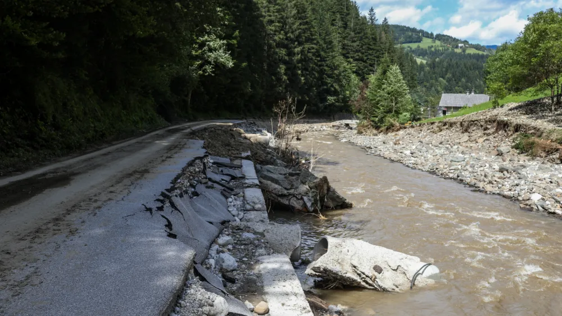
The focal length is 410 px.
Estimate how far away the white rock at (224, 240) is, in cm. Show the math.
Edges: (215, 242), (233, 239)
Physical size ≈ 26.5 cm
Size in pixels = sqrt((233 - 215)^2 + (242 - 239)^2) = 18 px
Depth = focal length * physical size / size in pixels = 410 * 26.5 / 18 = 603.6 cm
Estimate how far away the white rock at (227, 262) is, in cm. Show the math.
Edges: (216, 263), (237, 263)
Physical size ≈ 26.7 cm
Size in pixels = 237 - 216 = 21 px
Depth = focal length * physical size / size in pixels = 410 * 26.7 / 21 = 521.3 cm
